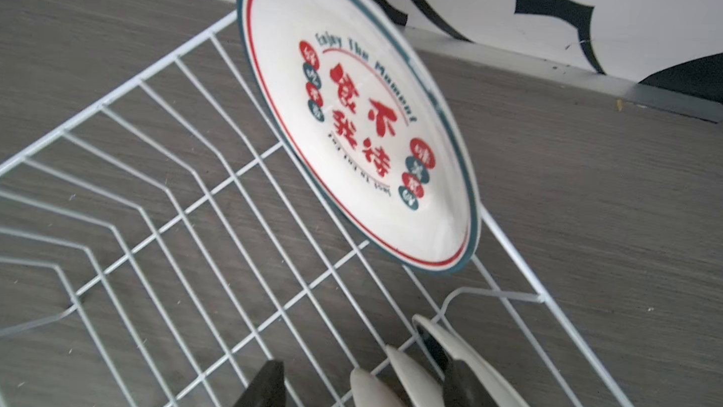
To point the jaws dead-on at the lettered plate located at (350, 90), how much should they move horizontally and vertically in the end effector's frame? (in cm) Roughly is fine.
1 centimetre left, then 5 centimetres up

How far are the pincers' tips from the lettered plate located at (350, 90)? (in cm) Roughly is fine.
About 14 centimetres

